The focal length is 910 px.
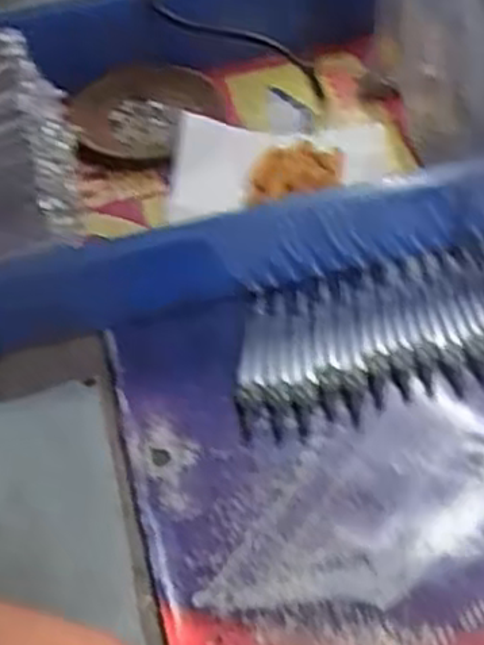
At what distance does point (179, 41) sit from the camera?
0.69 m

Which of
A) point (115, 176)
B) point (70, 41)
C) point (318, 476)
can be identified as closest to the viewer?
point (318, 476)

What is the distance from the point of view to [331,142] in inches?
25.92

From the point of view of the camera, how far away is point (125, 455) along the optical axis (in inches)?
20.32

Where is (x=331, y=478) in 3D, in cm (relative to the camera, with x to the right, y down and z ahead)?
(4.9, 8.6, 49.3)

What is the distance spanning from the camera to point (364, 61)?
723 mm

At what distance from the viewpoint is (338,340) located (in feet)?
1.79

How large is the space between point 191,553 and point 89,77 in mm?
433

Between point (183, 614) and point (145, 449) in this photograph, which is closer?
point (183, 614)

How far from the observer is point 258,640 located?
434 millimetres

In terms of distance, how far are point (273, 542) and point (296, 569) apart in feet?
0.07

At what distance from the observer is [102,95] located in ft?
2.36

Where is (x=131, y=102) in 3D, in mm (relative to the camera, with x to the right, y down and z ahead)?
(-81, -164, 704)

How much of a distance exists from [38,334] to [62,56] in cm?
28.7

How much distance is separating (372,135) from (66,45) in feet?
0.85

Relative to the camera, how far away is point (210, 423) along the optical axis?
0.53 meters

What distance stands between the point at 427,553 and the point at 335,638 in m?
0.07

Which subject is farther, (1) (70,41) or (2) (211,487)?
(1) (70,41)

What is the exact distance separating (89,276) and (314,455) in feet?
0.56

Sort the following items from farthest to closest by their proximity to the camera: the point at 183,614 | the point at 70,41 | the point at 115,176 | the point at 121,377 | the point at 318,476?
the point at 70,41 → the point at 115,176 → the point at 121,377 → the point at 318,476 → the point at 183,614

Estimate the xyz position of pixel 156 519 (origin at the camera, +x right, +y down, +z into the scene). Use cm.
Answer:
(-4.6, 10.6, 48.6)

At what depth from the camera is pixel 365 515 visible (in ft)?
1.55
